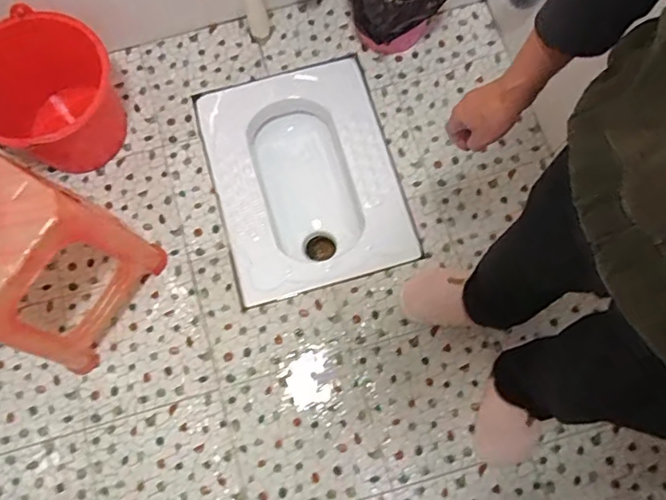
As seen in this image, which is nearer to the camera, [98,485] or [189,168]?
[98,485]

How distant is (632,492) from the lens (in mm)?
1131

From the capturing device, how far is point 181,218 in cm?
128.7

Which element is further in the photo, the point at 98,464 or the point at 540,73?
the point at 98,464

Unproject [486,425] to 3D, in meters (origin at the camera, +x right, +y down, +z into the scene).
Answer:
(0.324, 0.371, 1.180)

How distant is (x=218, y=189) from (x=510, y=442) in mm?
866

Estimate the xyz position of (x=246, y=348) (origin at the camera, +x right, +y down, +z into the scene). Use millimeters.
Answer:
(-194, 220, 1222)

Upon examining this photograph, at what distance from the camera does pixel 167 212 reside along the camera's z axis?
1288 millimetres

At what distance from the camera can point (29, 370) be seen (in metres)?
1.181

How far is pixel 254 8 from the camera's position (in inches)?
56.10

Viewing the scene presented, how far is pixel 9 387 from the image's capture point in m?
1.174

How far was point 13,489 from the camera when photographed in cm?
112.9

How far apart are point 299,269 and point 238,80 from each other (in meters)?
0.519

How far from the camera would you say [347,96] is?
4.474 ft

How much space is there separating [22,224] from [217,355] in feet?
1.718

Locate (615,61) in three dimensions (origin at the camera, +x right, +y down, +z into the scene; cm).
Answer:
(23.6, -15.7, 46.5)

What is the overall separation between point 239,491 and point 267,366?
0.862 ft

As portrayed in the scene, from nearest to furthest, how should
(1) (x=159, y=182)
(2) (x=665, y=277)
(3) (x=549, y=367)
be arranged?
(2) (x=665, y=277) < (3) (x=549, y=367) < (1) (x=159, y=182)

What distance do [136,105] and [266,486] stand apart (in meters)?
0.950

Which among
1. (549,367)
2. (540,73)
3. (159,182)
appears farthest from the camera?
(159,182)

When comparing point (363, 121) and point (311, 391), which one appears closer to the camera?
point (311, 391)

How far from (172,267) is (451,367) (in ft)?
2.205

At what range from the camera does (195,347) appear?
1.223 m
